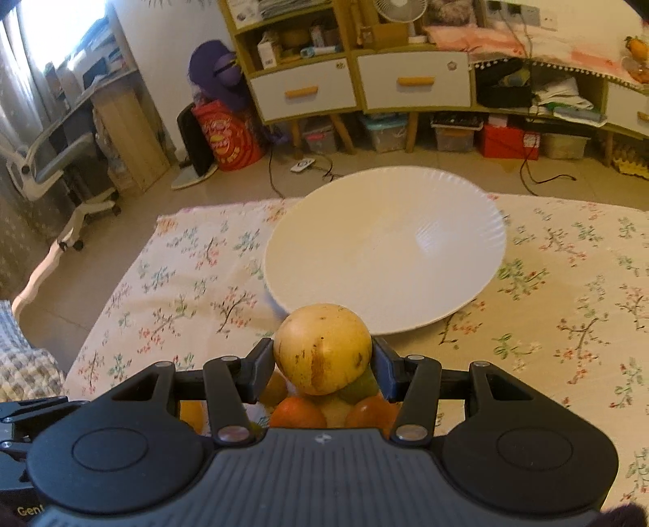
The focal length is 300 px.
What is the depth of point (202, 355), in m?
0.258
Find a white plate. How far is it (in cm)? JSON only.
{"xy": [402, 246], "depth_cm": 28.1}
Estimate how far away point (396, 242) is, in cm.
28.6
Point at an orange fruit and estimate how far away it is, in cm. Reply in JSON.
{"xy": [296, 412], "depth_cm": 17.6}
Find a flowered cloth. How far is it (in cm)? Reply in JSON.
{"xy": [562, 315], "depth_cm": 18.9}
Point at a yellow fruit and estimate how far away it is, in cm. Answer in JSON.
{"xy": [323, 344], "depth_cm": 11.7}
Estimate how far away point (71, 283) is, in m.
1.107
